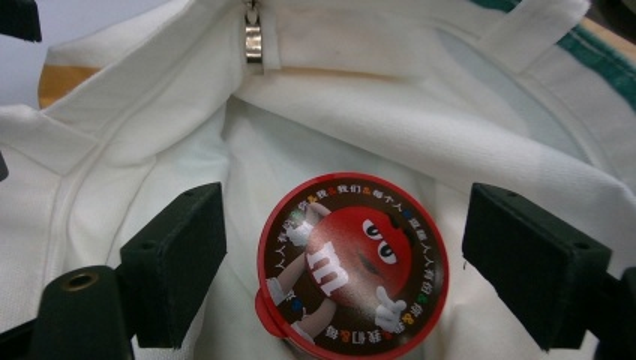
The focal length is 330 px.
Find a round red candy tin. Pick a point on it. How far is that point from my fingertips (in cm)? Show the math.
Where the fingertips would meet: pixel (343, 198), depth ≈ 11.2 cm
Round red candy tin: pixel (354, 261), depth ≈ 10.4 cm
Ahead = object depth − fingertip depth = 10.4 − 11.2 = -0.8 cm
Right of the fingertips ≈ 0.3 cm
Down from the fingertips ≈ 2.0 cm
Total distance = √(ahead² + right² + down²) = √((-0.8)² + 0.3² + 2.0²) = 2.2 cm
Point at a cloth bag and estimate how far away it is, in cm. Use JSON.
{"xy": [438, 95], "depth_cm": 17.4}
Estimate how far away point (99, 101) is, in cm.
14.4
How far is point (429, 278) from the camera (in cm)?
10.4
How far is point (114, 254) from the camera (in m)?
0.15
